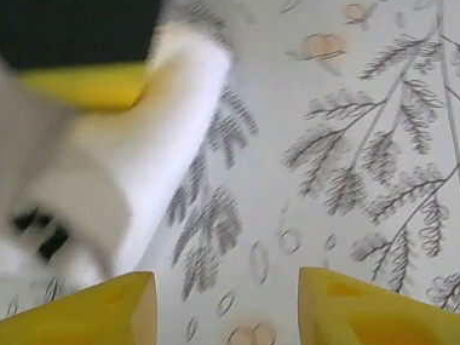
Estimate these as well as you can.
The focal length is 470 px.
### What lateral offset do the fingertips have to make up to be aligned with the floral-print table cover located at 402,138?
5.8 cm right.

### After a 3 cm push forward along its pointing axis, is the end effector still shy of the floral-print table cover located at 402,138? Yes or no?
Yes.

